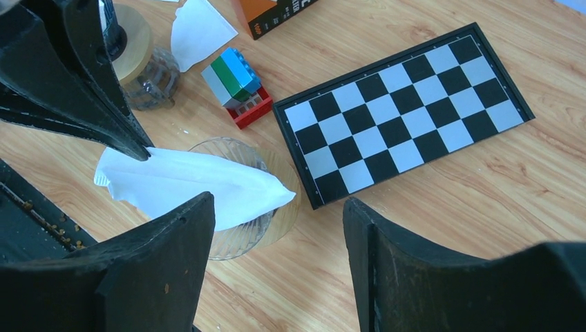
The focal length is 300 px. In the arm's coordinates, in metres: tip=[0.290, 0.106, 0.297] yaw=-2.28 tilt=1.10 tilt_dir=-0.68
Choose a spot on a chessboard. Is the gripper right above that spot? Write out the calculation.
Chessboard: at (408, 110)
Where the gripper would land: (298, 221)
Error right in the image ≈ 0.152 m
Error up in the image ≈ 0.147 m
Image right, in the arm's axes = (cos(yaw), sin(yaw)) = (cos(-2.28), sin(-2.28)) = (-0.651, -0.759)
Image up, in the arm's axes = (-sin(yaw), cos(yaw)) = (0.759, -0.651)
Move = error right · image right + error up · image up = 0.152 · (-0.651, -0.759) + 0.147 · (0.759, -0.651) = (0.013, -0.211) m
Goal = tip + move = (0.290, 0.106) + (0.013, -0.211) = (0.303, -0.105) m
Length of the move = √(0.013² + (-0.211)²) = 0.211 m
Lined up (within 0.02 m)? 0.211 ≥ 0.02, so no
